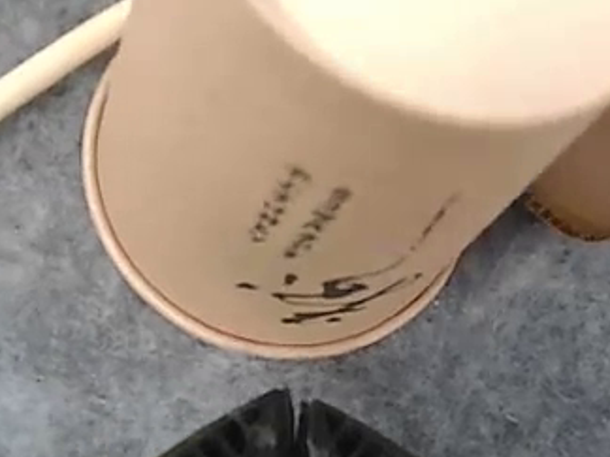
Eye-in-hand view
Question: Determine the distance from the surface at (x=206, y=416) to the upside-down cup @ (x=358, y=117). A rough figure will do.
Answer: ~82 millimeters

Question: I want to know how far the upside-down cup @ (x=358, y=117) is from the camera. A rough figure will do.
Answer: ~84 millimeters

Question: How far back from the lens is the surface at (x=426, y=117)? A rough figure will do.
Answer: ~82 millimeters

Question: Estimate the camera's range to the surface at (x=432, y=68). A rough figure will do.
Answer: ~82 millimeters

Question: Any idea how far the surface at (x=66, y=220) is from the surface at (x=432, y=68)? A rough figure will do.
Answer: ~91 millimeters

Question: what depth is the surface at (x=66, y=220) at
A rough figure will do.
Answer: ~154 millimeters

